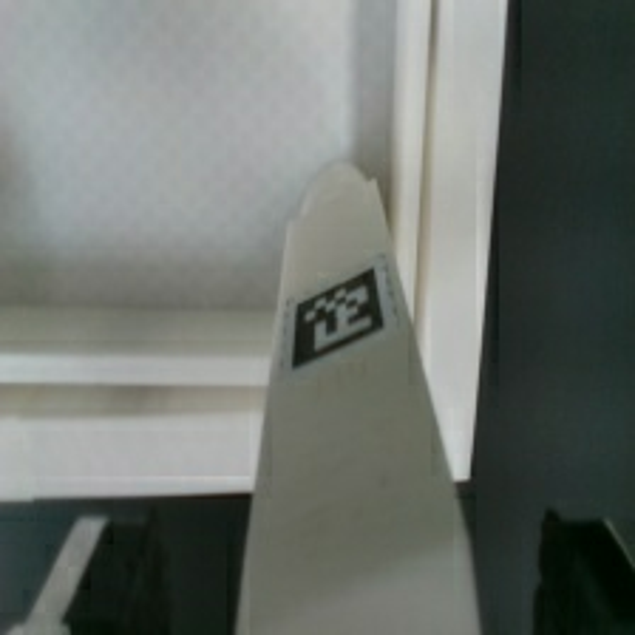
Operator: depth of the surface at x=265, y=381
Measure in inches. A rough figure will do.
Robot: about 6 in
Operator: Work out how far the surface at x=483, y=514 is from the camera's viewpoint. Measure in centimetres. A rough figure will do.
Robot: about 21 cm
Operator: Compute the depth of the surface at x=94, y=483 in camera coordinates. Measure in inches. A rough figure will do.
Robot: about 7 in
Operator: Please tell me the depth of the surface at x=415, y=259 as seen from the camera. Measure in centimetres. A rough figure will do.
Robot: about 15 cm
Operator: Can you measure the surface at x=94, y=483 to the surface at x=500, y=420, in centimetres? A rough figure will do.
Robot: about 17 cm
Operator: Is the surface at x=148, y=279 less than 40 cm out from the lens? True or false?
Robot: true
